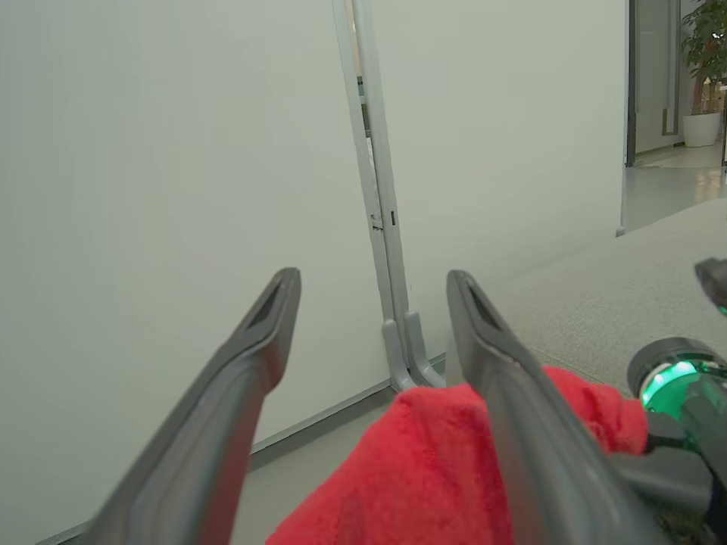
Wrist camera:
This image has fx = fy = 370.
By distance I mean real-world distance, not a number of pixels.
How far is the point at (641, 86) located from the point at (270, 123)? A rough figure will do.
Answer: Approximately 479 cm
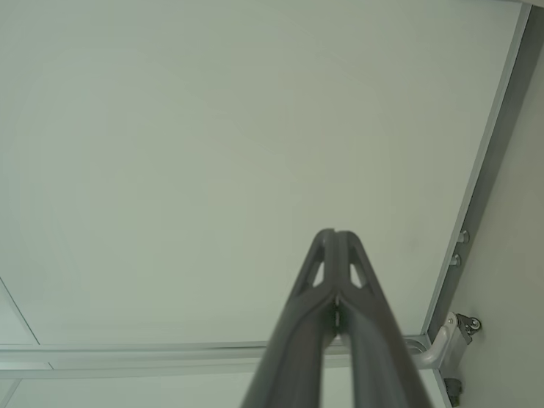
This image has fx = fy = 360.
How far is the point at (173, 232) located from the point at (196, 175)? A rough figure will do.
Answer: Approximately 17 cm
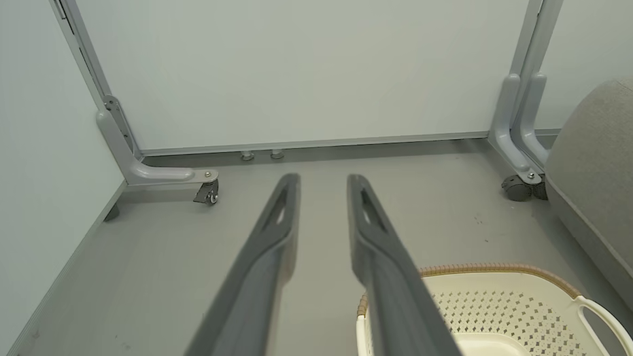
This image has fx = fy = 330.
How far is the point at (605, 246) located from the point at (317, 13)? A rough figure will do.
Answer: Approximately 68 cm
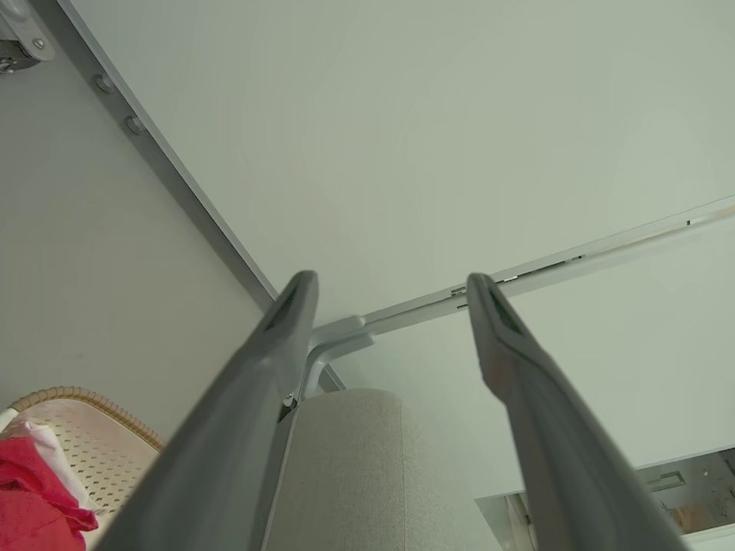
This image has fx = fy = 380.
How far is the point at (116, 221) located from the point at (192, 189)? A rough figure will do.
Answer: Approximately 16 cm
